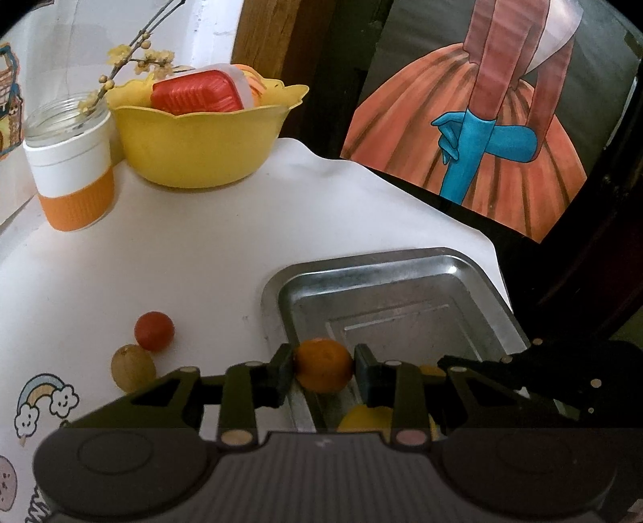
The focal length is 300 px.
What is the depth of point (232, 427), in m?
0.06
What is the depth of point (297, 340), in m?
0.19
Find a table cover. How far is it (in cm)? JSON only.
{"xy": [201, 249], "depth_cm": 22.2}
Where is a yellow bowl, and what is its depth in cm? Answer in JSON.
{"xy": [193, 137], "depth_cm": 19.7}
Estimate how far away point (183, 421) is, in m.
0.06
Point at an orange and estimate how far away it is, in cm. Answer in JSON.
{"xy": [323, 364], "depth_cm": 13.9}
